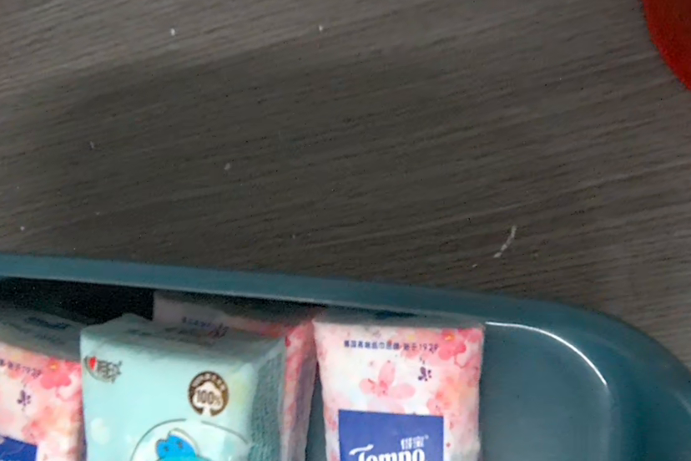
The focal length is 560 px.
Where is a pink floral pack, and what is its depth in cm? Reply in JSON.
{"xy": [399, 370], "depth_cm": 16.5}
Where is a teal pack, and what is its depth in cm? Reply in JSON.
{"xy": [182, 391], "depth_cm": 14.3}
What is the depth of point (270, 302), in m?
0.18
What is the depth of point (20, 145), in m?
0.21
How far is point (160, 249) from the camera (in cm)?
21.1
